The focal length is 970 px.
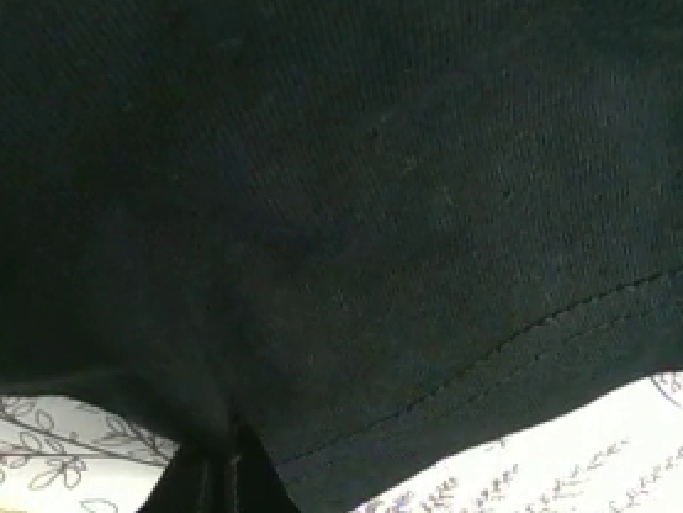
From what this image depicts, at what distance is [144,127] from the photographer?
4.22 inches

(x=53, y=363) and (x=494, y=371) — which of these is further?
(x=494, y=371)

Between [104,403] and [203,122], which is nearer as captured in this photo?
[203,122]

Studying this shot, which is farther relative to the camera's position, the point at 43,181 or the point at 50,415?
the point at 50,415

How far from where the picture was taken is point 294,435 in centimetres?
14.7

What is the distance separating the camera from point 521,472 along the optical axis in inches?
7.07

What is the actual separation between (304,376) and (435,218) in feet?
0.099

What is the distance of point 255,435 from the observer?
0.441 ft

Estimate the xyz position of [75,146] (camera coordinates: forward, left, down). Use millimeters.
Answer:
(106, 30, -12)

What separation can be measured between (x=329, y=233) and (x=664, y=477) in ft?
0.348

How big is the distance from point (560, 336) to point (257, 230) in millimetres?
53

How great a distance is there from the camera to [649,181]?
0.134 m

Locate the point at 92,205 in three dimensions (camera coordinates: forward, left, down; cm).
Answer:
(11.2, 2.9, -0.6)

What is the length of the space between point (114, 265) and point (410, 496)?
0.081 metres

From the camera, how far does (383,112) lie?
0.116 m

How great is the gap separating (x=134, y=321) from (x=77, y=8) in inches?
1.70

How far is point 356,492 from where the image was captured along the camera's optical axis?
0.162 metres

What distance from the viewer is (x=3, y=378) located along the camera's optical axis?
122 millimetres

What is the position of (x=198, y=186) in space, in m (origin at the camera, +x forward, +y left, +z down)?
(0.115, 0.017, -0.008)

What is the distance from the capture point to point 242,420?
0.141m
